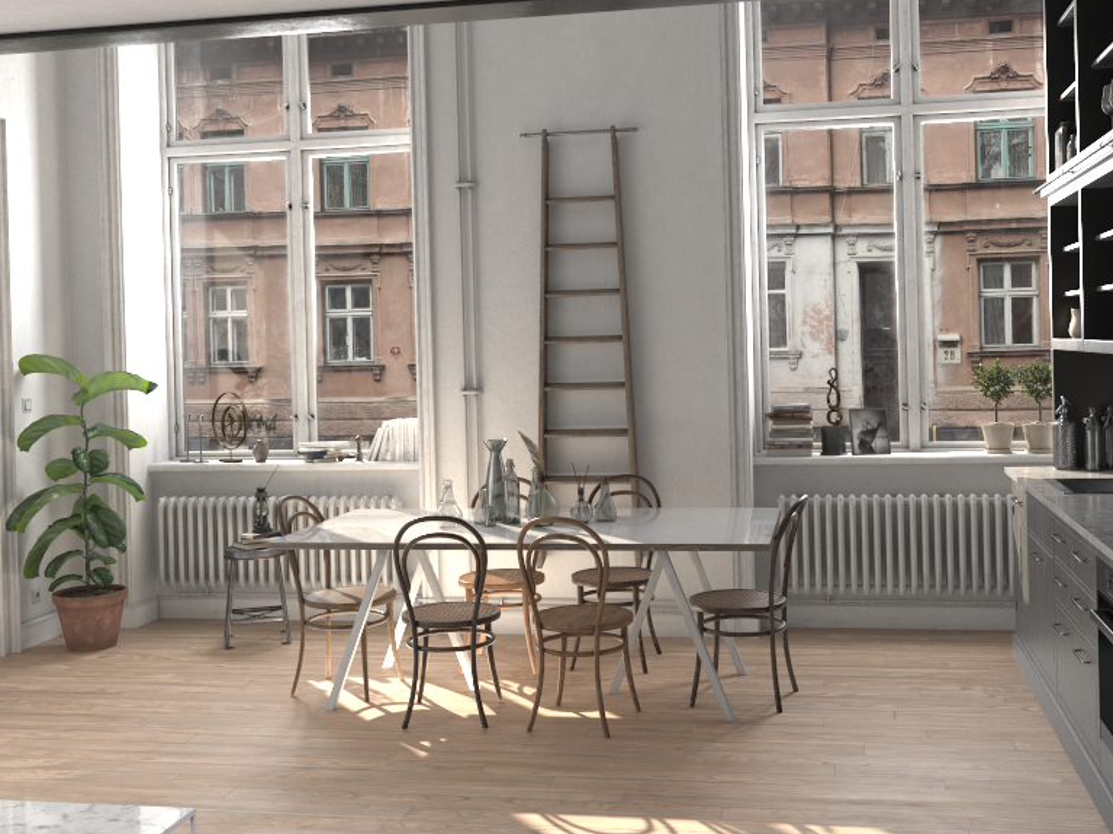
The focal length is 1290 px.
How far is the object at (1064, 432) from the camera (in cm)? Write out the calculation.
Opposite edges: (1063, 395), (1063, 469)
Actual size ≈ 36.0 cm
Size in pixels = 469 - 395 = 74 px
Distance = focal length × actual size / size in pixels = 1290 × 36.0 / 74 = 627.6 cm
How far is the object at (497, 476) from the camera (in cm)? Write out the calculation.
Opposite edges: (495, 438), (497, 523)
Actual size ≈ 41.1 cm
Size in pixels = √((497 - 495)² + (523 - 438)²) = 85 px
Distance = focal length × actual size / size in pixels = 1290 × 41.1 / 85 = 623.8 cm
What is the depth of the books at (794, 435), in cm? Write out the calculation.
Opposite edges: (767, 434), (814, 434)
Actual size ≈ 26.2 cm
Size in pixels = 814 - 767 = 47 px
Distance = focal length × actual size / size in pixels = 1290 × 26.2 / 47 = 719.1 cm
